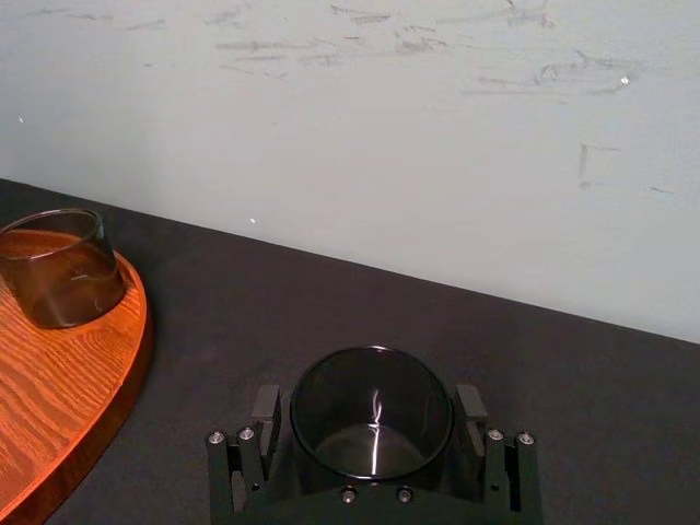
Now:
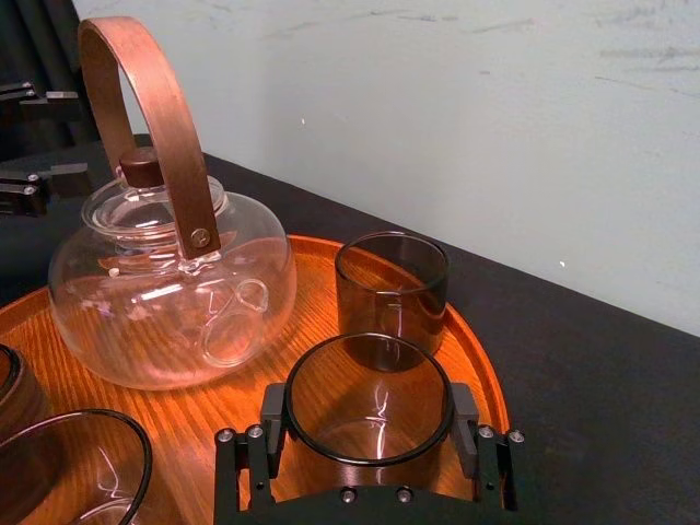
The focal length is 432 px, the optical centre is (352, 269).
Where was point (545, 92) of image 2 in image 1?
[193, 79]
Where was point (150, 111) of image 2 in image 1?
out of view
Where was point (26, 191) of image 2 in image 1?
out of view
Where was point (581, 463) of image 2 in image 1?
[207, 360]
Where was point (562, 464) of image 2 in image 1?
[192, 364]
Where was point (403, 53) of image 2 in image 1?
[81, 49]
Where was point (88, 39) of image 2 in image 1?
out of view
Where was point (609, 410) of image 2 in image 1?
[246, 321]
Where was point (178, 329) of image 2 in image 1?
out of view
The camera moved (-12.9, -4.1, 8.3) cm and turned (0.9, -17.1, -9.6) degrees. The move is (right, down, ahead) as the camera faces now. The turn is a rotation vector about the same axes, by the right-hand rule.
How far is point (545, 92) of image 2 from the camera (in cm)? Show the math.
Same point in image 1: (193, 79)
Lens distortion: small
Corrected for the turn = (193, 79) rotated by (-0.9, 17.1, 9.6) degrees = (359, 84)
Parallax in x = 359 - 545 = -186 px
Pixels from centre = 359 - 352 = 7 px
Depth = (focal length * move right - pixels from centre * move ahead) / parallax = (432 * (-12.9) - 7 * 8.3) / (-186) = (-5572.8 - 58.1) / (-186) = -5630.9 / (-186) = 30.3 cm
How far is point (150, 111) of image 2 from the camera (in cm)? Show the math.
Same point in image 1: out of view, so can't triangulate
Depth by eye ~ 17.9 cm
